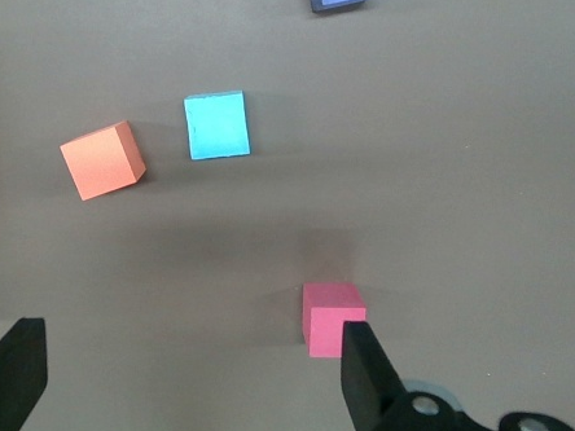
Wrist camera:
Q1. If I rotate the picture 270 degrees clockwise, is the gripper above or below the orange cube at (104, 159)?
A1. above

Q2. Suppose a light puff of air blows the grainy sky-blue foam cube at (216, 118) slightly toward the camera's right. Do the grainy sky-blue foam cube at (216, 118) and the orange cube at (104, 159) end up further apart or closer together?
A2. further apart

